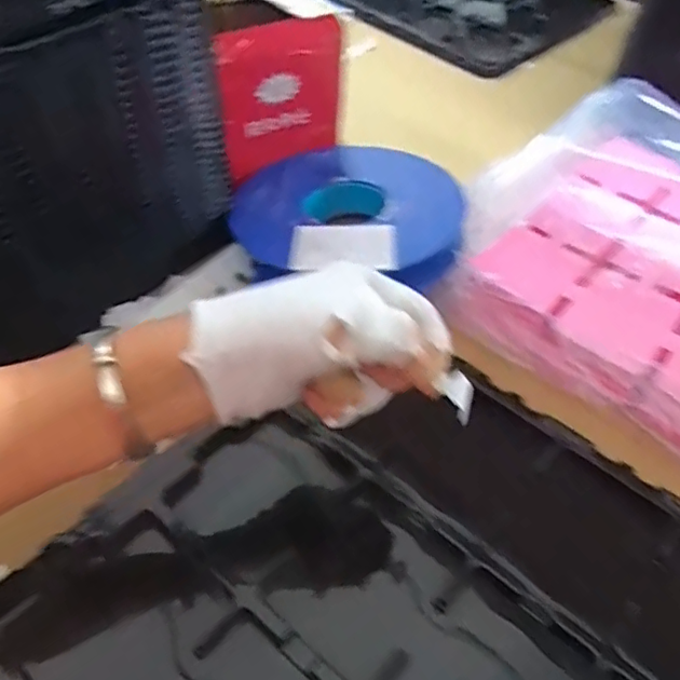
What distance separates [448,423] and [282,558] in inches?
6.39

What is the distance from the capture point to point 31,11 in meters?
0.36

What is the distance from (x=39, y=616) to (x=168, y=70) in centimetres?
35.0

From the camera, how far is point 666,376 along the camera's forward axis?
453 millimetres

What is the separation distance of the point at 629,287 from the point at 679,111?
20.1 cm

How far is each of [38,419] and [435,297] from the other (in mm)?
326

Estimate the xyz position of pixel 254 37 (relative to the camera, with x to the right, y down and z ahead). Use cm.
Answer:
(-7.1, -25.1, 52.6)

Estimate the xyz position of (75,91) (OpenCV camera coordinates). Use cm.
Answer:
(-16.4, -15.4, 39.2)

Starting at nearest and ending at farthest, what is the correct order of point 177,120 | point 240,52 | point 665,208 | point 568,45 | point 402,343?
1. point 402,343
2. point 177,120
3. point 240,52
4. point 665,208
5. point 568,45

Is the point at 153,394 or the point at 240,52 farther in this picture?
the point at 240,52

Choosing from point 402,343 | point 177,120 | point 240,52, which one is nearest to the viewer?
point 402,343

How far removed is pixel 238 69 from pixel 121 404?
1.181ft

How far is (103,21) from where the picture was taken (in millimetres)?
386

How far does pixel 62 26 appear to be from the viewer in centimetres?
37.1

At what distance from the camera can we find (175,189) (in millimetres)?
515

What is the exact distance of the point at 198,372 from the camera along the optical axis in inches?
11.13

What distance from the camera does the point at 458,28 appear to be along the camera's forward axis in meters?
0.91

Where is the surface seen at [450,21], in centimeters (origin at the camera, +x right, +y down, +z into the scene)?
(16.0, -46.2, 91.9)

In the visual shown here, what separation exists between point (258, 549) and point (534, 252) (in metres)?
0.33

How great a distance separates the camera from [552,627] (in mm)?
343

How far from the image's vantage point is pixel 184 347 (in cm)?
27.6

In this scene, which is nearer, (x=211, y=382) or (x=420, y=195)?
(x=211, y=382)

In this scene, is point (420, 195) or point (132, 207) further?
point (420, 195)
